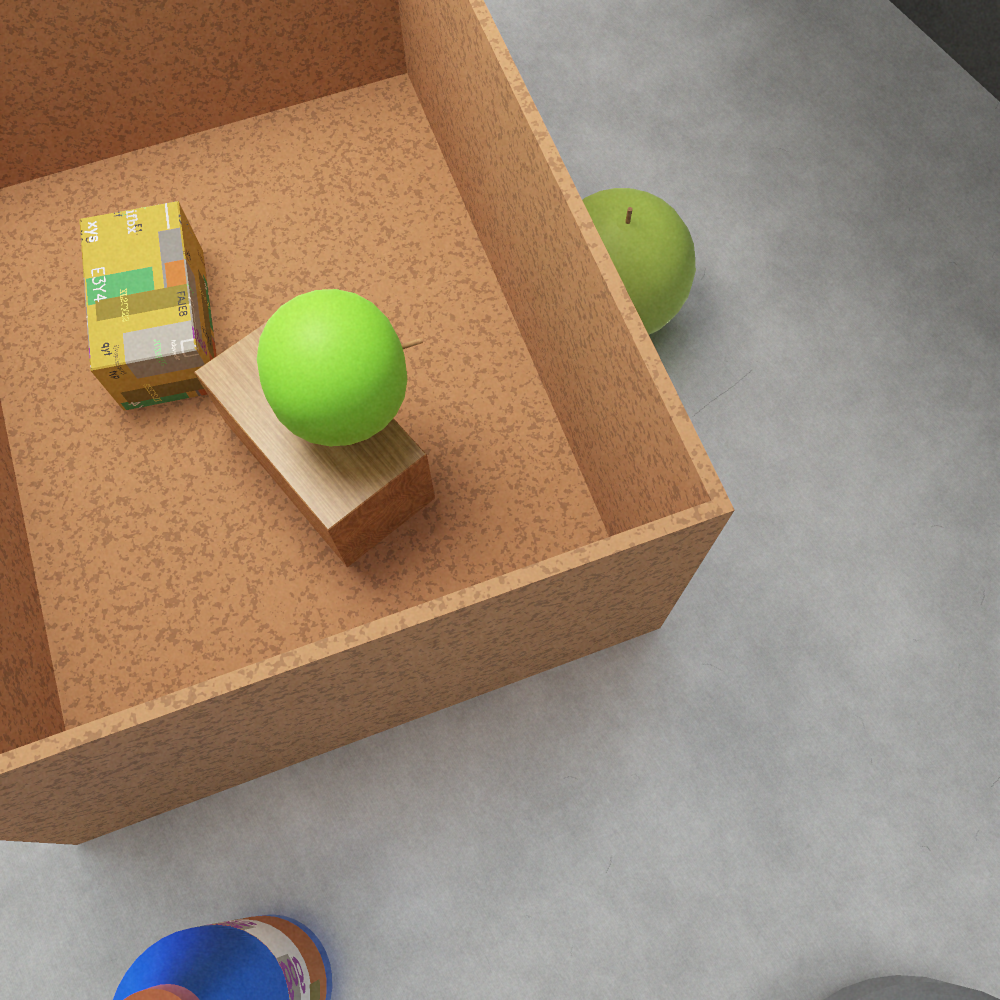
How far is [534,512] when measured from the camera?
1.652 ft

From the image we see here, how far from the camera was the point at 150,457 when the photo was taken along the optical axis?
517 mm

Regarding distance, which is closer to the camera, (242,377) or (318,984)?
(318,984)

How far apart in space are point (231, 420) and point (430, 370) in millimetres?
117

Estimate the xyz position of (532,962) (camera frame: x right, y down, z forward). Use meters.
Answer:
(0.015, 0.209, 0.428)

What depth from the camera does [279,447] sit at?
45.5 centimetres

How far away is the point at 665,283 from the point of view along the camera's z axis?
1.598ft

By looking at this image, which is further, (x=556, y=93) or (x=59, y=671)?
(x=556, y=93)

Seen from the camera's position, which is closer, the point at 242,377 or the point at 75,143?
the point at 242,377

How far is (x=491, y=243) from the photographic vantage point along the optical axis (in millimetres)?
538

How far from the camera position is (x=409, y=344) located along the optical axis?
17.06 inches

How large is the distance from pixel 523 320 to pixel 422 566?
148 mm

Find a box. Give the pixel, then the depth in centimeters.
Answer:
(146, 304), 49.8 centimeters

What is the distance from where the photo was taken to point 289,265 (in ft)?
1.84

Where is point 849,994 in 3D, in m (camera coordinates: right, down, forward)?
(0.150, 0.212, 0.406)

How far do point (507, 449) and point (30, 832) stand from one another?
28.6 cm

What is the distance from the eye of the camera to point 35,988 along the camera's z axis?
0.42 meters

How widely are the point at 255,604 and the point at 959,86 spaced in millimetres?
545
